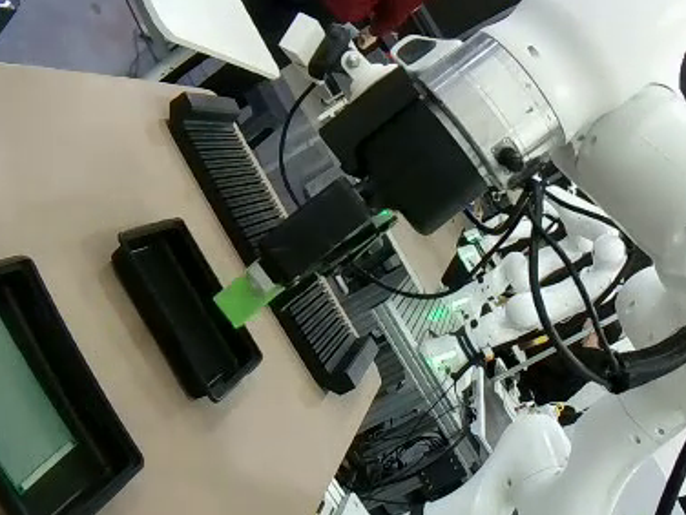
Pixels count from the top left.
How much further away from here is point 37,30 than point 92,479 in centimeters? No need to be exact. Leave out the unit.
197
How much further away from here is point 398,397 than point 553,134 in centimeters? No need to be exact. Leave out the unit.
171
How much further away from here is point 274,335 than point 155,245 in centimeters? No need to be exact. Leave out the unit.
16
Please tell me the depth of point 44,344 as seen from the camera. [centimeters] No need to be exact. Leave out the unit.
48
